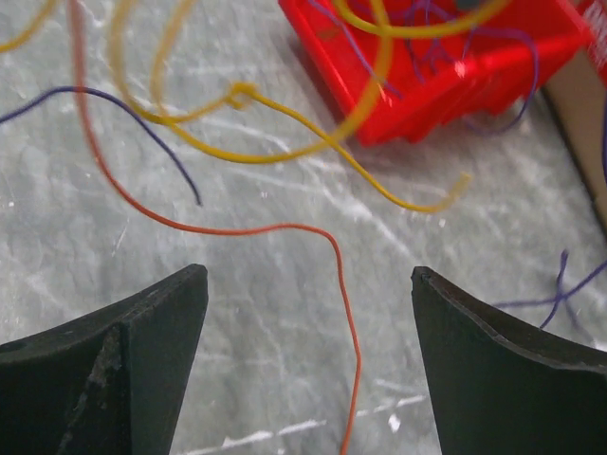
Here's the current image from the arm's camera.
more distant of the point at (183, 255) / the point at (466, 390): the point at (183, 255)
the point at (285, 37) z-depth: 0.294 m
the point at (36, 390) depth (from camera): 0.064 m
